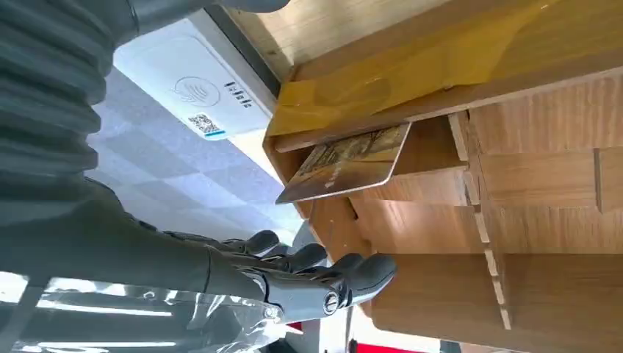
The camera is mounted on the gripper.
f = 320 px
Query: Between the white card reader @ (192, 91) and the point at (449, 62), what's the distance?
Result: Roughly 6.3 inches.
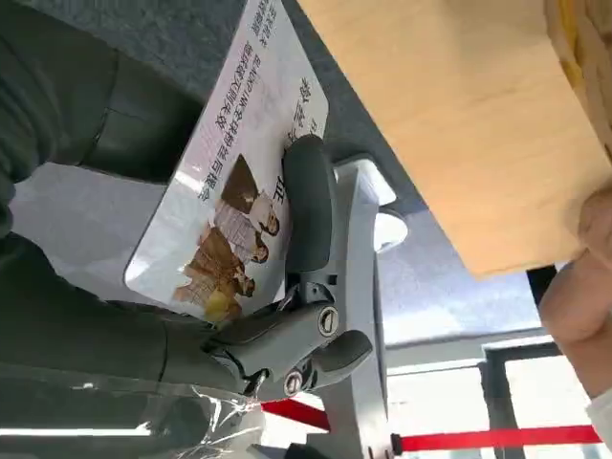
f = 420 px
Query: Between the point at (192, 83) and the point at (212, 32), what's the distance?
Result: Roughly 6.7 inches.
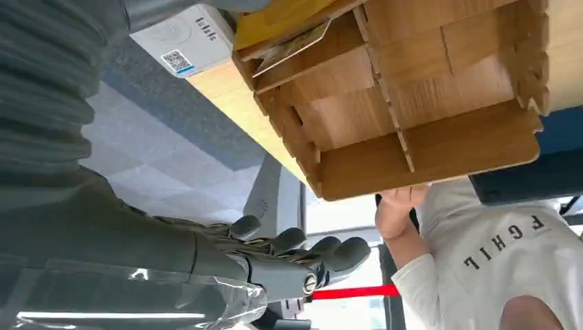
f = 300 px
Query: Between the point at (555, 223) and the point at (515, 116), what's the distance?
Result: Roughly 25.1 inches.
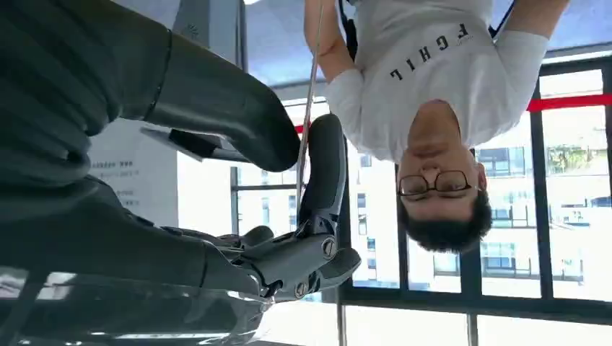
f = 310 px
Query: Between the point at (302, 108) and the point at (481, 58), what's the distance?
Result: Roughly 107.9 inches.
